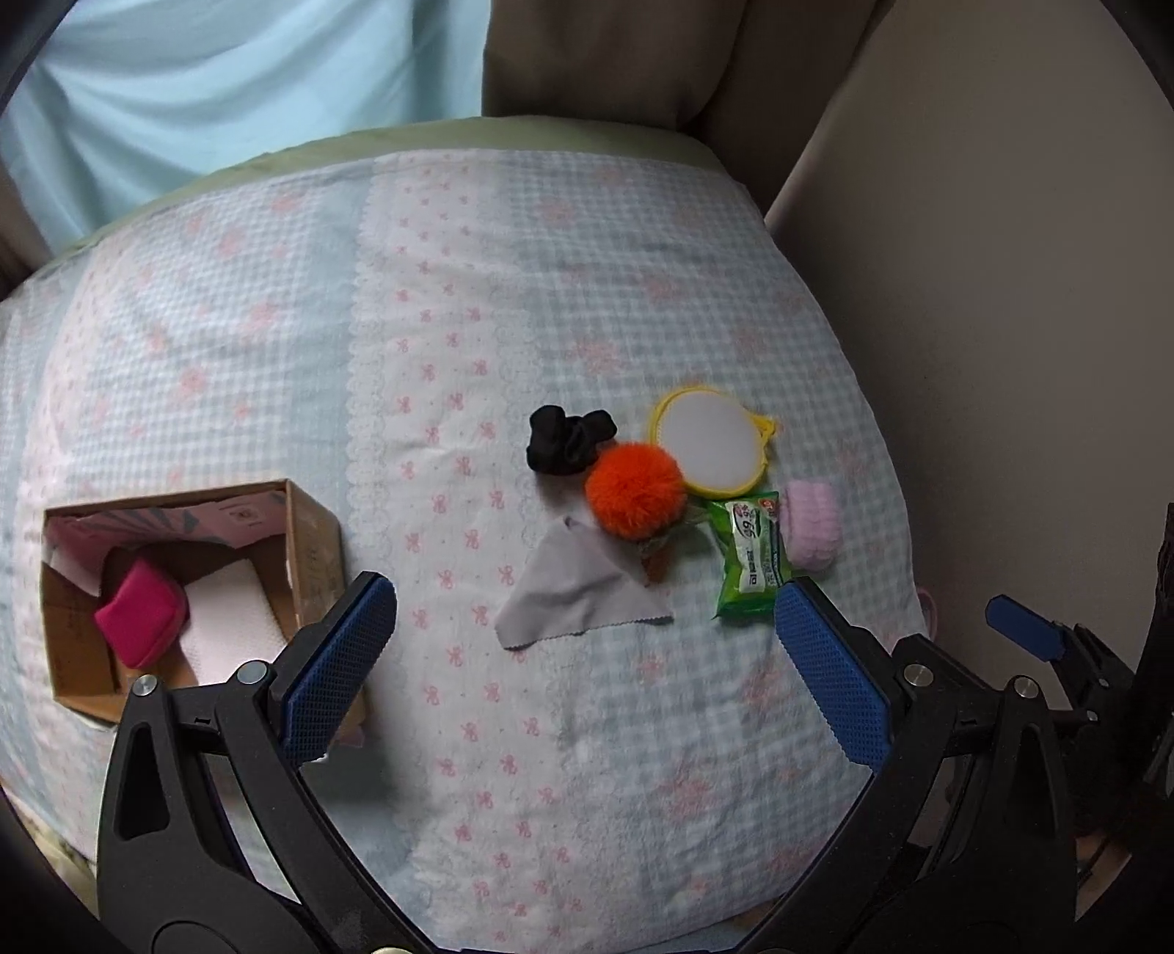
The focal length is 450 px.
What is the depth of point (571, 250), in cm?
46.6
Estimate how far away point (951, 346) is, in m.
0.456
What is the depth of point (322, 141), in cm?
50.4
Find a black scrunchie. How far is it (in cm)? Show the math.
Position in the image: (564, 442)
Edges: (568, 475), (574, 416)
Size in the image = √((574 - 568)² + (475 - 416)²) = 59 px
True size ≈ 4.7 cm
Depth = focal length · true size / size in the image = 450 · 4.7 / 59 = 35.8 cm
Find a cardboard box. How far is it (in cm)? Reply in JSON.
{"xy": [271, 525], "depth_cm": 28.7}
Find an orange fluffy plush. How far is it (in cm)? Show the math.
Position in the image: (633, 488)
Edges: (592, 511), (679, 468)
Size in the image = √((679 - 592)² + (511 - 468)²) = 97 px
True size ≈ 7.2 cm
Depth = focal length · true size / size in the image = 450 · 7.2 / 97 = 33.4 cm
